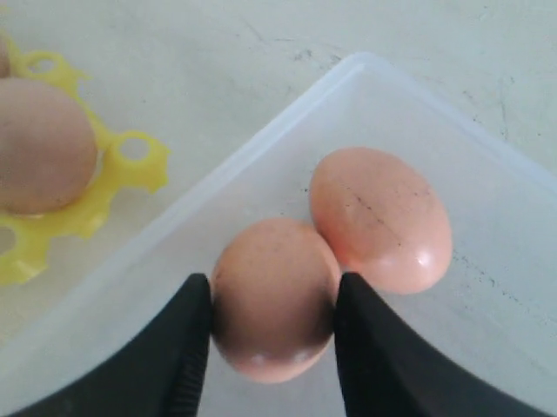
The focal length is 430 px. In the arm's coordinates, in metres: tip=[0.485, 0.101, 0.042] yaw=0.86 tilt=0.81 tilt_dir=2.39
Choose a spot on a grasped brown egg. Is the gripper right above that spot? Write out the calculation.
Grasped brown egg: pixel (272, 305)
Going straight down, the gripper lands at: (274, 303)
Offset right in the image ≈ -0.002 m
Offset up in the image ≈ -0.004 m
Image right, in the arm's axes = (cos(yaw), sin(yaw)) = (cos(0.86), sin(0.86)) = (0.652, 0.758)
Image up, in the arm's axes = (-sin(yaw), cos(yaw)) = (-0.758, 0.652)
Move = offset right · image right + offset up · image up = -0.002 · (0.652, 0.758) + (-0.004) · (-0.758, 0.652) = (0.002, -0.004) m
Target = tip + move = (0.485, 0.101) + (0.002, -0.004) = (0.487, 0.097) m
Distance to move = √(0.002² + (-0.004)²) = 0.004 m
Lined up (within 0.02 m)? 0.004 < 0.02, so yes
